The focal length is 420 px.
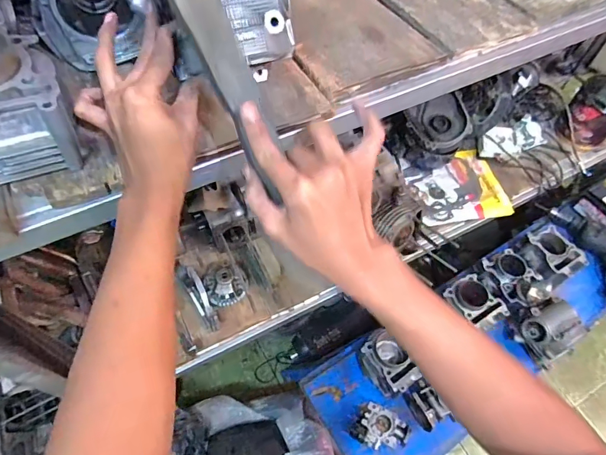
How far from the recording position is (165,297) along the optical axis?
0.338 m

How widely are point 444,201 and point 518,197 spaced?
0.212 metres

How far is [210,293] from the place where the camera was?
36.47 inches

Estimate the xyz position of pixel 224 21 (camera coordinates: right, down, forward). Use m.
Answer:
(-0.059, -0.154, 0.313)

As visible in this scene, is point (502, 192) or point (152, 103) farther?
point (502, 192)

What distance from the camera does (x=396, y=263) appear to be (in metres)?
0.351

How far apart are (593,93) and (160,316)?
1433 mm

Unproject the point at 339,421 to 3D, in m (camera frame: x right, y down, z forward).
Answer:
(0.076, 0.397, 0.859)

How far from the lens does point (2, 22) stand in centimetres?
39.8

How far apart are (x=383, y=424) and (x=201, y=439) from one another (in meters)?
0.551

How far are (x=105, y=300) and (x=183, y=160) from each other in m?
0.133

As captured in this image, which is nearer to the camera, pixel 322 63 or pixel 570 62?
pixel 322 63

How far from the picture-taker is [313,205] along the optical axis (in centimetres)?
31.3

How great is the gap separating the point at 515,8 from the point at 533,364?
69.9cm

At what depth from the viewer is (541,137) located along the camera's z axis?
1166 millimetres

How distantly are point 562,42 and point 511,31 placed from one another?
136mm

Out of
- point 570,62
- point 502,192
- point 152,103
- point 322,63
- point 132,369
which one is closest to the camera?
point 132,369

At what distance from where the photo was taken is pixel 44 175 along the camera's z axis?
1.277ft

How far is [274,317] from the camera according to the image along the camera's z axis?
0.941 m

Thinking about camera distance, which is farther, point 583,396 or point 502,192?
point 583,396

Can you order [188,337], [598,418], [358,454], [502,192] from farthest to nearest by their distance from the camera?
[598,418], [502,192], [188,337], [358,454]

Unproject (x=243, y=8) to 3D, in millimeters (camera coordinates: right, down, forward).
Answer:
(-51, -188, 360)

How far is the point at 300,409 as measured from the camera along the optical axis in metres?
1.117
